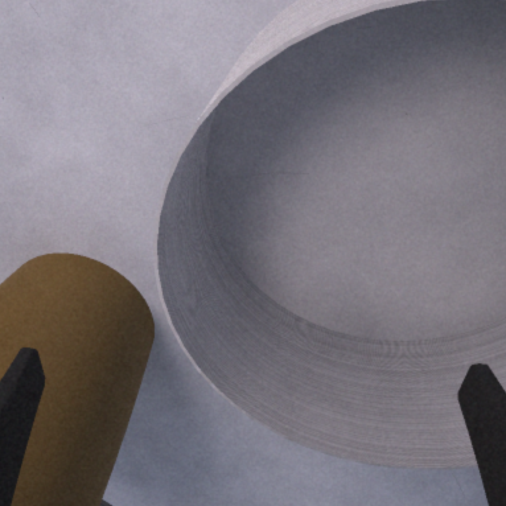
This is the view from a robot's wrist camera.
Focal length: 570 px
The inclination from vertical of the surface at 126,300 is 5 deg.
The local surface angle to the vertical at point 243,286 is 0 deg.
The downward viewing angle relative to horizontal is 57 deg.
